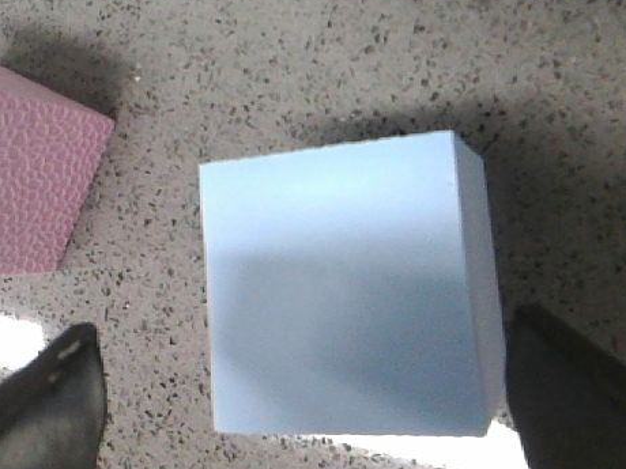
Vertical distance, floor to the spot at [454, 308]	6.2 cm.
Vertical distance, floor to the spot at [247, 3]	0.0 cm.
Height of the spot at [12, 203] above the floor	3.4 cm.
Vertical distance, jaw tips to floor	8.5 cm.
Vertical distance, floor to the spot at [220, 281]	6.1 cm.
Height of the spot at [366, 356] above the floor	6.2 cm.
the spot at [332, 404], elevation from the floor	6.2 cm.
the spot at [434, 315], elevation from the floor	6.2 cm.
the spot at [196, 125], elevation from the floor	0.0 cm.
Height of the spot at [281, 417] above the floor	6.2 cm.
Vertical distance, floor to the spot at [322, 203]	6.2 cm.
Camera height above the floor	19.7 cm.
